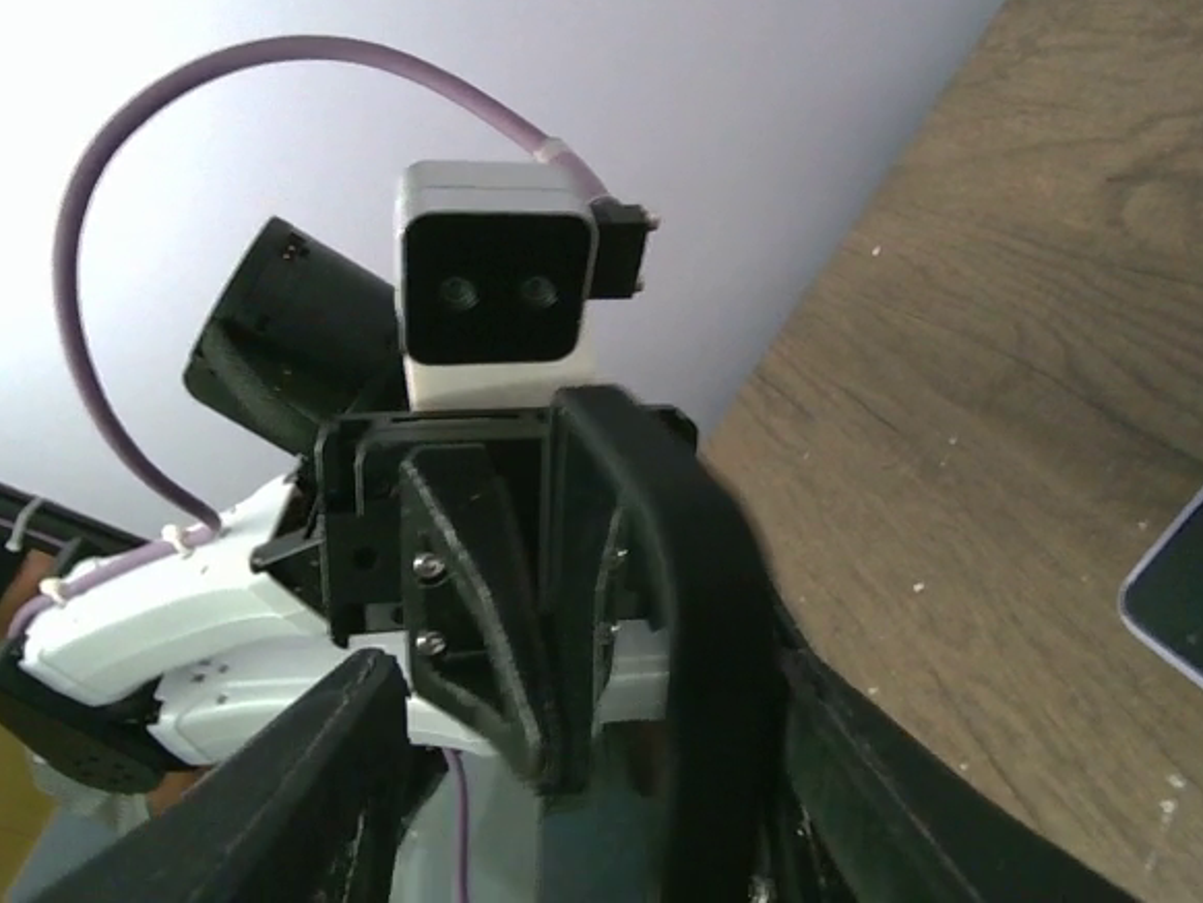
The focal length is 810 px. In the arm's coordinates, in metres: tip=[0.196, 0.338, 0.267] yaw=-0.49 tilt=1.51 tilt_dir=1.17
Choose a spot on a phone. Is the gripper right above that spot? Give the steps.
Phone: at (1179, 598)
Going straight down, the gripper lands: right of the picture
Offset right in the picture: about 0.008 m, after correcting for the viewing angle (in raw pixels, the point is left of the landing spot)
Offset up in the picture: about 0.138 m
Picture right, in the arm's axes = (cos(yaw), sin(yaw)) = (cos(-0.49), sin(-0.49)) = (0.882, -0.471)
Picture up, in the arm's axes = (-sin(yaw), cos(yaw)) = (0.471, 0.882)
Move = offset right * picture right + offset up * picture up = 0.008 * (0.882, -0.471) + 0.138 * (0.471, 0.882) = (0.072, 0.118) m
New position = tip + move = (0.196, 0.338) + (0.072, 0.118) = (0.268, 0.456) m
Length of the move = sqrt(0.072^2 + 0.118^2) = 0.138 m
Lined up (within 0.02 m)? 0.138 >= 0.02, so no
